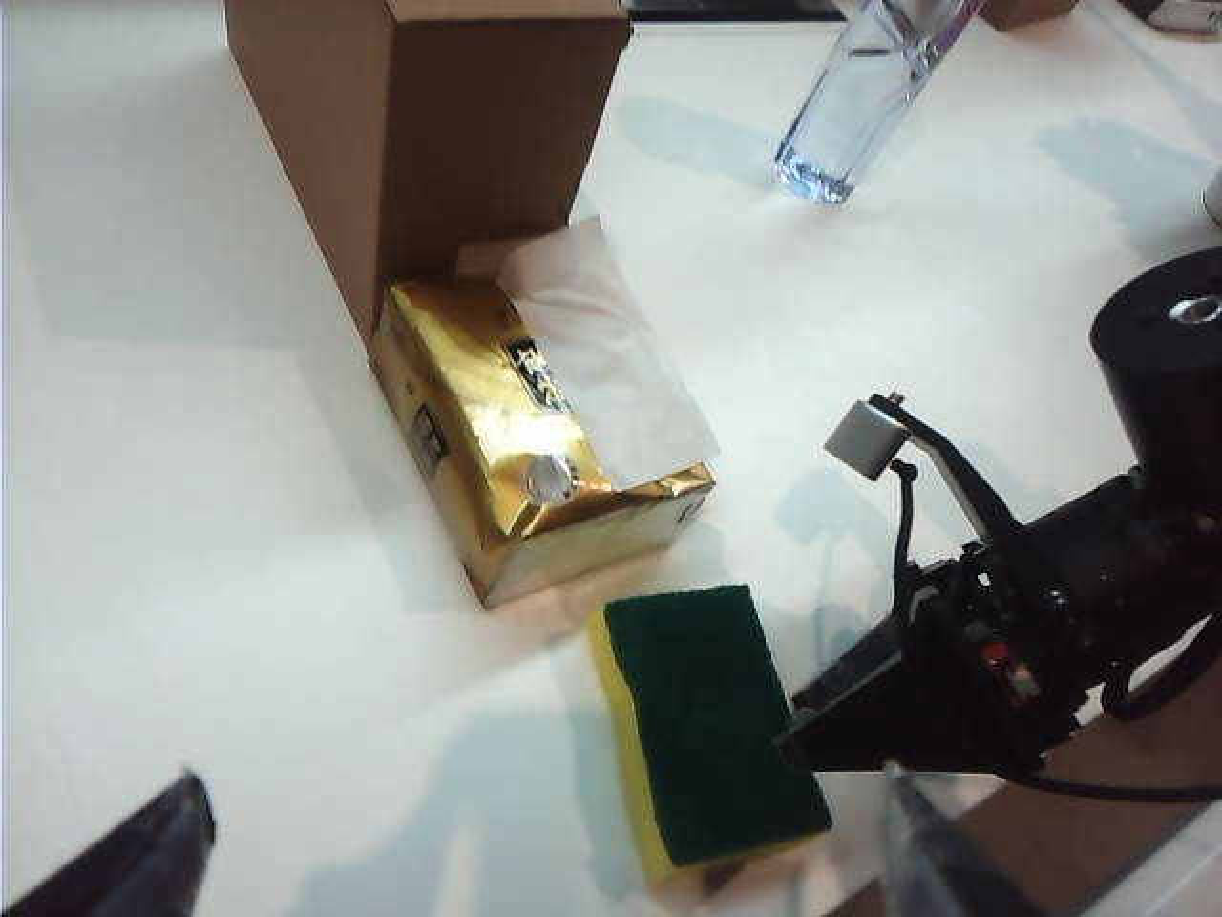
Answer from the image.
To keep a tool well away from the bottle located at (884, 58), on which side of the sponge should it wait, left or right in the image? left
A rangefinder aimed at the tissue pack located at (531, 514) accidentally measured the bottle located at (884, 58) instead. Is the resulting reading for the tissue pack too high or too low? too high
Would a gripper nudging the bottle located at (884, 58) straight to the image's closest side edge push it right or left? right
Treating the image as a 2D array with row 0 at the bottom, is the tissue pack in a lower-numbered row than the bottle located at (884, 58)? yes
